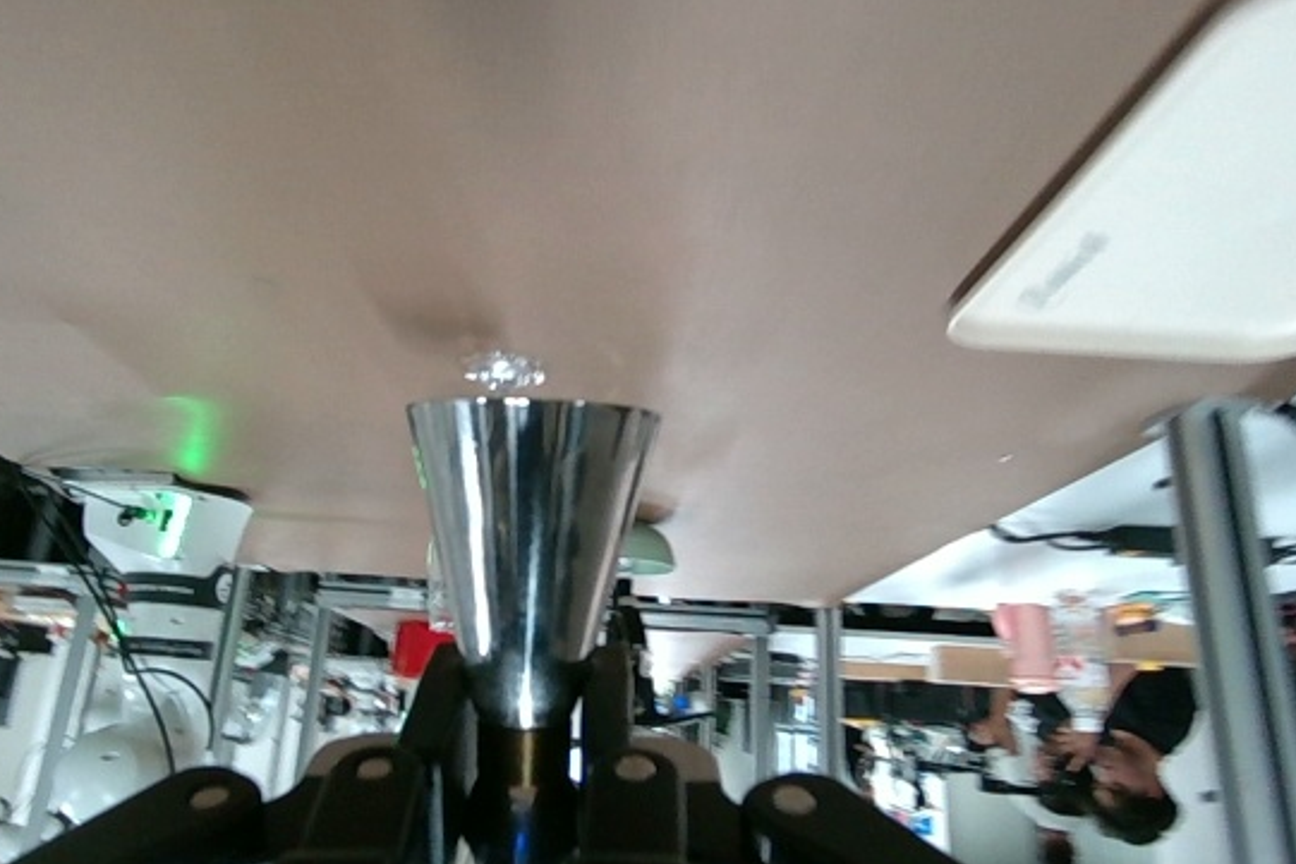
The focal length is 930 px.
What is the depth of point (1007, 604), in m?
1.736
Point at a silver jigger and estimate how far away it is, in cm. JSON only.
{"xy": [533, 482], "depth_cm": 13.6}
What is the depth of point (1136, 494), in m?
0.949
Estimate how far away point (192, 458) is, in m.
1.049
